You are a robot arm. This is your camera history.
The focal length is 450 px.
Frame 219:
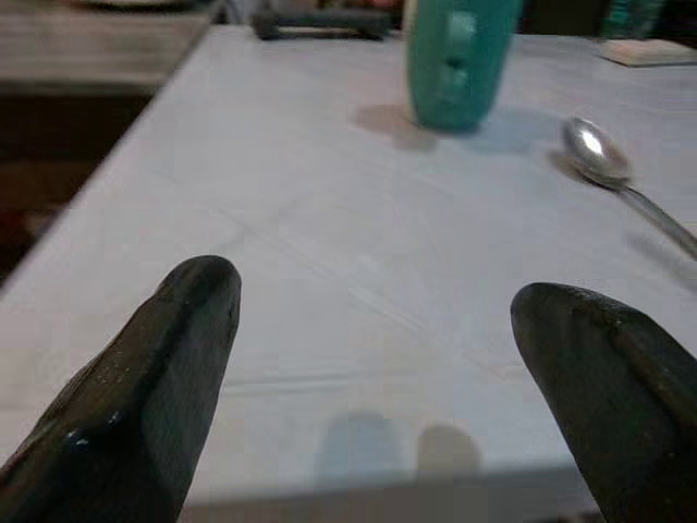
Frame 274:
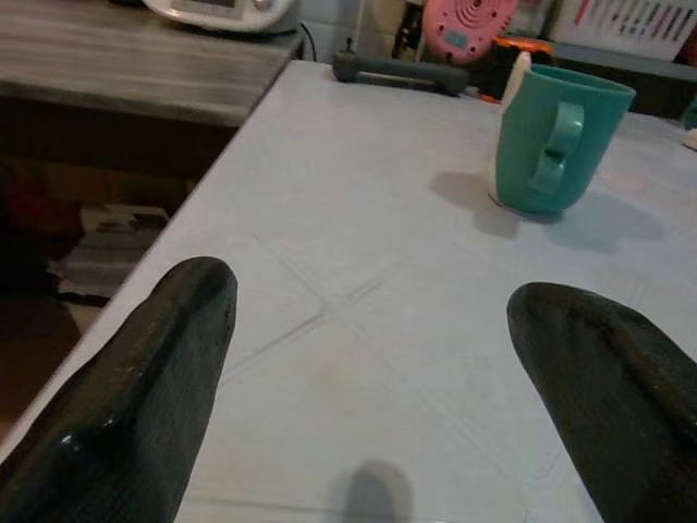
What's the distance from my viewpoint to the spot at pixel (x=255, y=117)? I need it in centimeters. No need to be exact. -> 43
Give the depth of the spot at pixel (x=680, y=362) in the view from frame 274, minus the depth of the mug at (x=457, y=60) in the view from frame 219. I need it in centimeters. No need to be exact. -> -22
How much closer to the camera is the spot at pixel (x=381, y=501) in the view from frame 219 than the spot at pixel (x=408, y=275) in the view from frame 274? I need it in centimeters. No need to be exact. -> 11
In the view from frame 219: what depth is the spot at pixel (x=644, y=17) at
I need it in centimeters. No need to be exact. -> 73
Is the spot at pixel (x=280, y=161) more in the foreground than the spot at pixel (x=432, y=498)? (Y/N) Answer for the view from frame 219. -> N.
